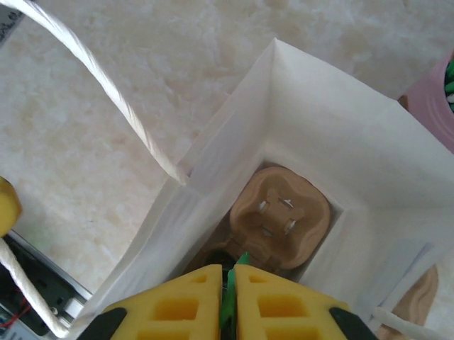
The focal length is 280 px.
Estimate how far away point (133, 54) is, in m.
0.43
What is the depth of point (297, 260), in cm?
31.2
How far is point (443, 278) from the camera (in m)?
0.34
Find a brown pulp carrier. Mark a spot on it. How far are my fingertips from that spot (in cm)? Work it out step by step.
Where the fingertips would meet: at (229, 278), depth ~ 9.3 cm
Brown pulp carrier: at (280, 209), depth ~ 34.1 cm
Forward = object depth - fingertip depth = 34.1 - 9.3 = 24.8 cm
Right of the fingertips ~ 6.4 cm
Down from the fingertips ~ 0.9 cm
Total distance = sqrt(forward**2 + right**2 + down**2) = sqrt(24.8**2 + 6.4**2 + 0.9**2) = 25.6 cm
